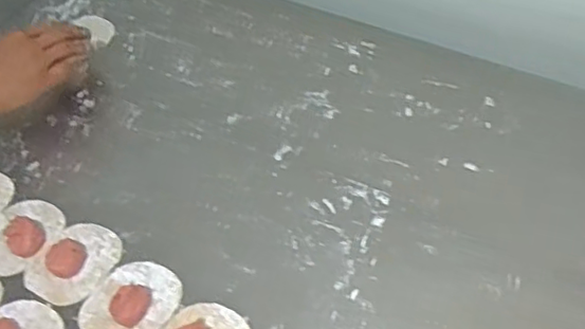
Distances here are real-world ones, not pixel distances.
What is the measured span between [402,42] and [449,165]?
18.4 centimetres

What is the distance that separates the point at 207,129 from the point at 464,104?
0.279m

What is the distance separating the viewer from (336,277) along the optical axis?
0.583 meters

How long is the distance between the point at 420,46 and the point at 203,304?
0.390 m

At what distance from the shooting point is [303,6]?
0.822m

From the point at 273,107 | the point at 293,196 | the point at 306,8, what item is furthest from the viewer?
the point at 306,8

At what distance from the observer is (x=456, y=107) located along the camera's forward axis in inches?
27.31

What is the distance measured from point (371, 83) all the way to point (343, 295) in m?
0.264

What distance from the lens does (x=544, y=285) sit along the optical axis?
1.848 feet

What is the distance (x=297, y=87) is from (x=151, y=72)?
181 mm

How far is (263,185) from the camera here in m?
0.657

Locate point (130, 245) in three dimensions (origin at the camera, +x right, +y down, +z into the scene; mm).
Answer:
(-158, 80, 632)

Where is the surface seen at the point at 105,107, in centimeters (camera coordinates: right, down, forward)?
(-21.7, -6.6, 75.0)

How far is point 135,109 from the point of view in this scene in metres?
0.741

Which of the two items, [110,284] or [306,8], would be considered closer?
[110,284]

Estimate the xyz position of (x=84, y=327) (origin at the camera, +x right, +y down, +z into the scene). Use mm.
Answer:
(-185, 145, 575)

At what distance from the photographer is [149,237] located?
0.638 meters

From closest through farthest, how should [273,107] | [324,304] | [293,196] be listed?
1. [324,304]
2. [293,196]
3. [273,107]

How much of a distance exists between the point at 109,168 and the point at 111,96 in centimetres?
11.1

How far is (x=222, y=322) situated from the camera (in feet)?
1.859

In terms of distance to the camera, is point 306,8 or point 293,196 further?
point 306,8

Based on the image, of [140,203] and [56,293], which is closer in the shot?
[56,293]

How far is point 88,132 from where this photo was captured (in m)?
0.729
